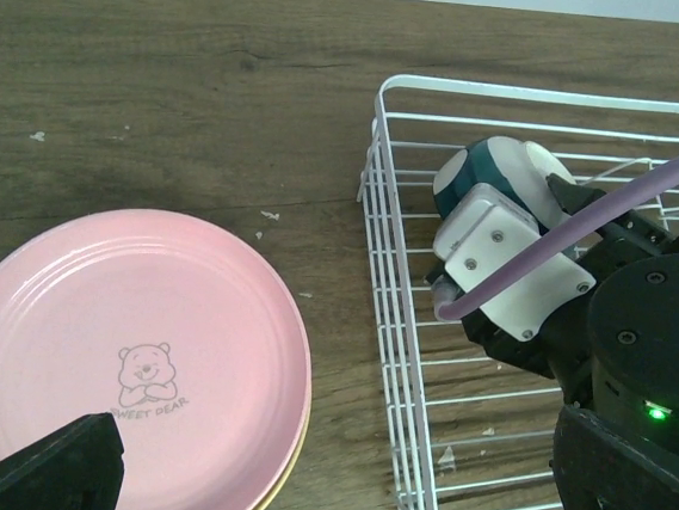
The depth of the spot at (x=193, y=59) is forty-one centimetres.
The depth of the spot at (x=172, y=276) is thirty centimetres.
The depth of the spot at (x=481, y=49) is fifty centimetres.
The depth of the spot at (x=629, y=122) is fifty-two centimetres.
